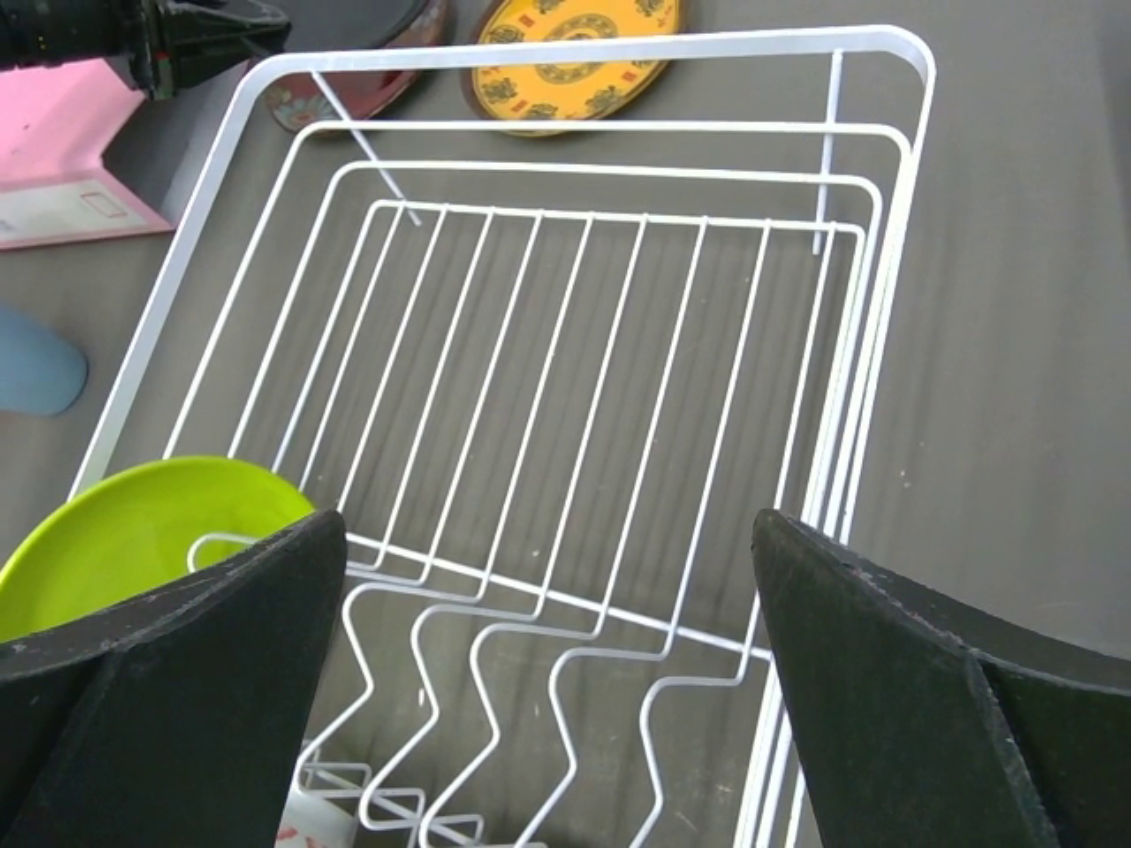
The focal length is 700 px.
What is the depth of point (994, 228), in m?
0.31
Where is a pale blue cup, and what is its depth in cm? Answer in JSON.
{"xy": [36, 368], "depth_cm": 48.3}
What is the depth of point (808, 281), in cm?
33.5
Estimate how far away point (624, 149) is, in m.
0.40
